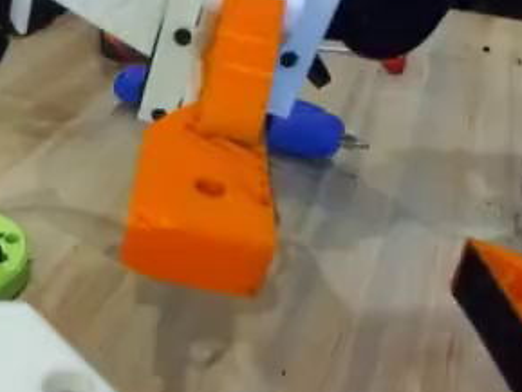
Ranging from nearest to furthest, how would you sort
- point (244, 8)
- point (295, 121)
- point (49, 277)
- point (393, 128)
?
point (244, 8), point (49, 277), point (295, 121), point (393, 128)

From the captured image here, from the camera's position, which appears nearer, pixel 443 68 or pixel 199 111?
pixel 199 111

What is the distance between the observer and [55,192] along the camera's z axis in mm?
480

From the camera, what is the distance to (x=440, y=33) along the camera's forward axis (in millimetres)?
861

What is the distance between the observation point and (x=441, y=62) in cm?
78.3

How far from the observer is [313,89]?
0.685 meters

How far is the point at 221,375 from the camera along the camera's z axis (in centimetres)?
36.1

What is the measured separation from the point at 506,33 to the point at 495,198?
1.322 ft

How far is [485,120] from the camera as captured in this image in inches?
26.58

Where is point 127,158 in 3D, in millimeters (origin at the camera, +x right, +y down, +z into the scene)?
(-110, -31, 532)

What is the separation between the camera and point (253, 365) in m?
0.371

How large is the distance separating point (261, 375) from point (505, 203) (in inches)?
11.06

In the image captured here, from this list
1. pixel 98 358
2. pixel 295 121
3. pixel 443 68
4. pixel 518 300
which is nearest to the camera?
pixel 518 300

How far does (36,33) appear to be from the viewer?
724 mm

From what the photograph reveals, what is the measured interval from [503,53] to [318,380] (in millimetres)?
585

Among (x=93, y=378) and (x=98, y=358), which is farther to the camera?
(x=98, y=358)

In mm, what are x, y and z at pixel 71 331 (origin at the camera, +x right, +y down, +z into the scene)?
(-110, 79, 367)

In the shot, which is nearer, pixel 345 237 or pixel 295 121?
pixel 345 237

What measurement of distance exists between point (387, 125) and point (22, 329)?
1.760ft

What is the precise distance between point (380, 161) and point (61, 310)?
0.312m

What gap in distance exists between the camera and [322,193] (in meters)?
0.528

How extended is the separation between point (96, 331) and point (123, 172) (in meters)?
0.173

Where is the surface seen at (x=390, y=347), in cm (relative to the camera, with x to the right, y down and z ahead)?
(7.5, 8.9, 40.0)
